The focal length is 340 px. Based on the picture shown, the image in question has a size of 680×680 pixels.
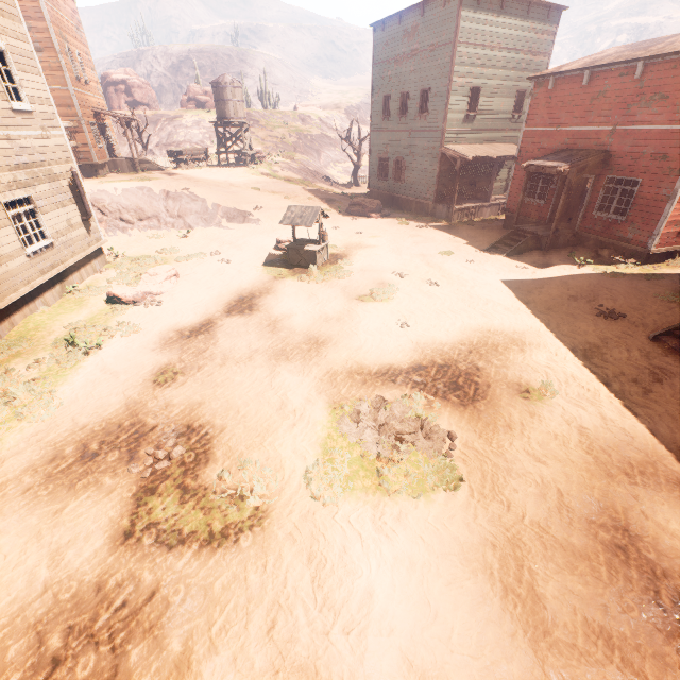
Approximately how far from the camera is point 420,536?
4.88 meters

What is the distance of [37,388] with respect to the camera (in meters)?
7.54

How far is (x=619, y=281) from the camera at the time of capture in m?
12.1

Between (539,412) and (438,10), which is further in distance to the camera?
(438,10)

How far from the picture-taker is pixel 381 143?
2534 centimetres

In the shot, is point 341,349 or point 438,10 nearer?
point 341,349

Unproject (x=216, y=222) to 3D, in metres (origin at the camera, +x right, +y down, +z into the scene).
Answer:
(-7.34, -6.96, 20.16)

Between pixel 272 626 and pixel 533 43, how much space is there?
2939cm

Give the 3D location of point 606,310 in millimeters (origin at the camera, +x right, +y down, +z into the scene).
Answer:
(8342, -916, 10656)

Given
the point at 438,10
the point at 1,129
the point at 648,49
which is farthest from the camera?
the point at 438,10

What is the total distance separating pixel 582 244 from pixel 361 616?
17657 millimetres

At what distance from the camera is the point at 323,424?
6699 mm

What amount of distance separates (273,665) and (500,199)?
26162 millimetres

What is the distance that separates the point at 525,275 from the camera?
43.8 feet

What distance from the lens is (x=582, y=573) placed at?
14.6 ft

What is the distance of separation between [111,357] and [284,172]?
1121 inches

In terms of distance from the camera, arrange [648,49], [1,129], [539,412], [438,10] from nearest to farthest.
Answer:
[539,412] < [1,129] < [648,49] < [438,10]

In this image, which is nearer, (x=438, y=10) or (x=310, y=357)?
(x=310, y=357)

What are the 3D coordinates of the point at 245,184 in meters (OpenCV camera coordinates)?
(-7.40, -12.25, 26.75)

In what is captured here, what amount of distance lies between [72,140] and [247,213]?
12.8 metres

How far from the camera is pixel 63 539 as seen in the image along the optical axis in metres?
4.90

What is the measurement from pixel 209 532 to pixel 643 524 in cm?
637

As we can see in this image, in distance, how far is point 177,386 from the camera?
25.7 ft
